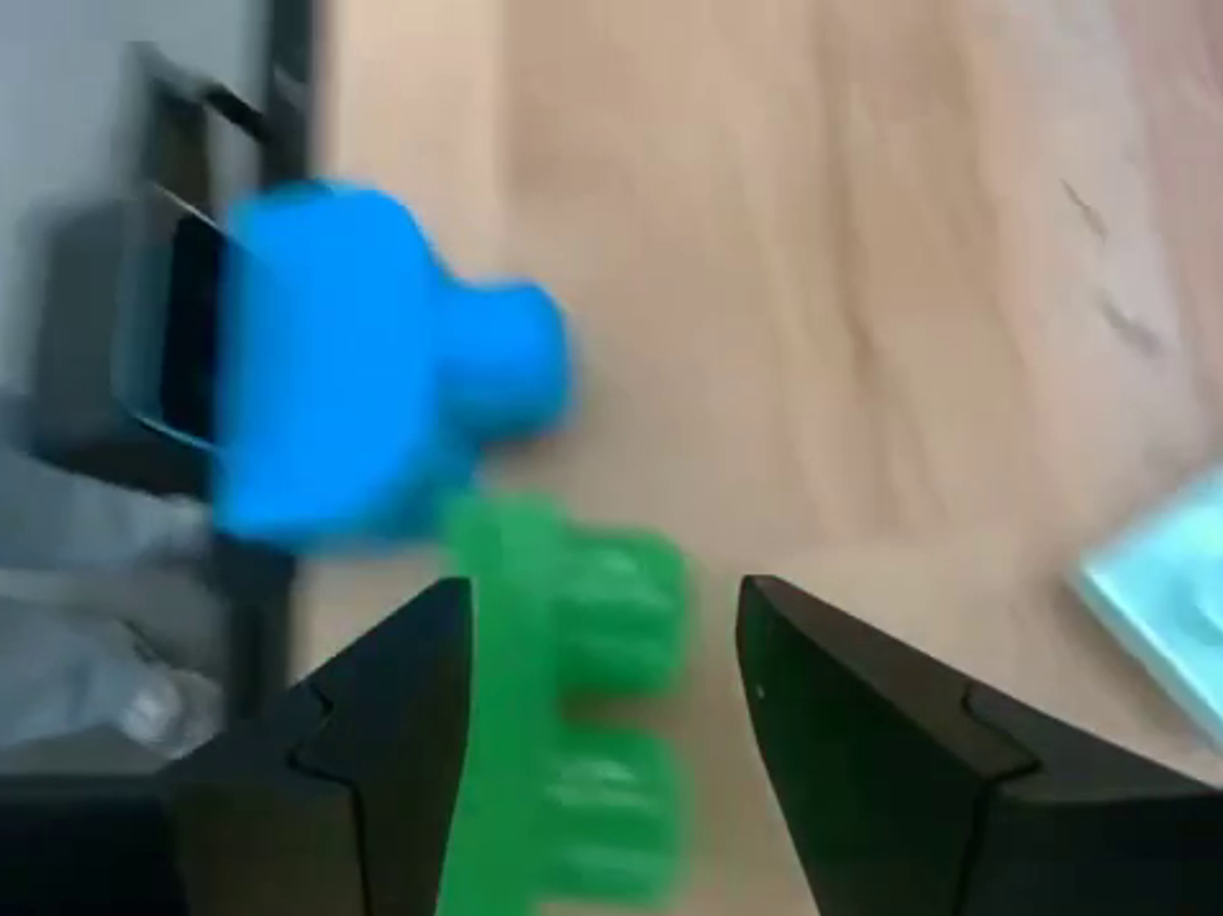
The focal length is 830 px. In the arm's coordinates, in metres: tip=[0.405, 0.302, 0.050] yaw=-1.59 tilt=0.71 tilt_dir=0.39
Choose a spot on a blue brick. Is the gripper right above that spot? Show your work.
Blue brick: at (342, 360)
Where the gripper would land: (631, 623)
Gap right in the picture ≈ -0.045 m
Gap up in the picture ≈ 0.043 m
Picture right, in the arm's axes = (cos(yaw), sin(yaw)) = (cos(-1.59), sin(-1.59)) = (-0.019, -1.000)
Picture up, in the arm's axes = (-sin(yaw), cos(yaw)) = (1.000, -0.019)
Move = gap right × picture right + gap up × picture up = -0.045 × (-0.019, -1.000) + 0.043 × (1.000, -0.019) = (0.044, 0.044) m
Goal = tip + move = (0.405, 0.302) + (0.044, 0.044) = (0.449, 0.346) m
Distance to move = √(0.044² + 0.044²) = 0.062 m
Lined up (within 0.02 m)? 0.062 ≥ 0.02, so no
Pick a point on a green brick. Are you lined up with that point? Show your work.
Green brick: at (567, 673)
Where the gripper would land: (631, 623)
Gap right in the picture ≈ -0.010 m
Gap up in the picture ≈ -0.007 m
Picture right, in the arm's axes = (cos(yaw), sin(yaw)) = (cos(-1.59), sin(-1.59)) = (-0.019, -1.000)
Picture up, in the arm's axes = (-sin(yaw), cos(yaw)) = (1.000, -0.019)
Move = gap right × picture right + gap up × picture up = -0.010 × (-0.019, -1.000) + (-0.007) × (1.000, -0.019) = (-0.007, 0.010) m
Goal = tip + move = (0.405, 0.302) + (-0.007, 0.010) = (0.398, 0.312) m
Distance to move = √((-0.007)² + 0.010²) = 0.012 m
Lined up (within 0.02 m)? 0.012 < 0.02, so yes
